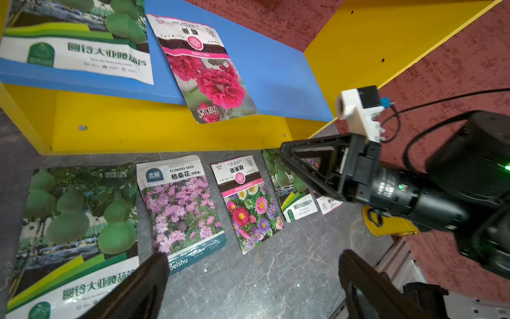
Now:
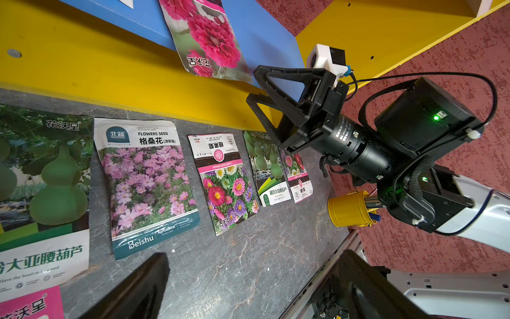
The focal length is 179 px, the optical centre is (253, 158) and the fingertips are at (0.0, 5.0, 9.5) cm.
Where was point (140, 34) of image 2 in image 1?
[159, 101]
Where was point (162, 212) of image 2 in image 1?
[193, 236]
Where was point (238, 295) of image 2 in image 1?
[269, 311]
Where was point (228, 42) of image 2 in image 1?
[233, 84]
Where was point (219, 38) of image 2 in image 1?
[224, 83]
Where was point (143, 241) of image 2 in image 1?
[179, 263]
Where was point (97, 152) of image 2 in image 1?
[140, 192]
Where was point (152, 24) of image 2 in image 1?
[167, 90]
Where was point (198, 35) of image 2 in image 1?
[205, 88]
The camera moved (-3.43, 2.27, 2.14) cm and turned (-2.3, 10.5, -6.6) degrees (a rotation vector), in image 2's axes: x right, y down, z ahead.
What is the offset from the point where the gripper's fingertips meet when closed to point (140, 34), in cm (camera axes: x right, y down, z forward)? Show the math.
In image 1: (159, 101)
Lens distortion: small, but non-square pixels can throw off triangulation
Depth ~ 17.1 cm
Right of the camera ~ -10.8 cm
Down from the camera ~ -11.1 cm
From the fingertips = (right, down, depth) - fingertips = (-10.8, -11.1, 17.1) - (0.0, 5.0, 9.5) = (-10.8, -16.1, 7.6) cm
Between the fingers? no
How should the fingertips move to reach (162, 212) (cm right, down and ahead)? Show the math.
In image 1: (193, 236)
Lens distortion: small
With the camera's turn undone = (193, 236) rotated by (2.3, -10.5, 6.6) degrees = (146, 224)
Disparity in x = 146 - 162 = -16 px
Pixels from centre = 146 - 253 = -107 px
Depth = (focal length * move right - pixels from centre * move ahead) / disparity = (179 * (-3.43) - (-107) * 2.14) / (-16) = (-613.97 - (-228.98)) / (-16) = -384.99 / (-16) = 24.1 cm
Right of the camera ~ -12.1 cm
Down from the camera ~ 6.8 cm
From the fingertips = (right, down, depth) - fingertips = (-12.1, 6.8, 24.1) - (0.0, 5.0, 9.5) = (-12.1, 1.8, 14.6) cm
Between the fingers? no
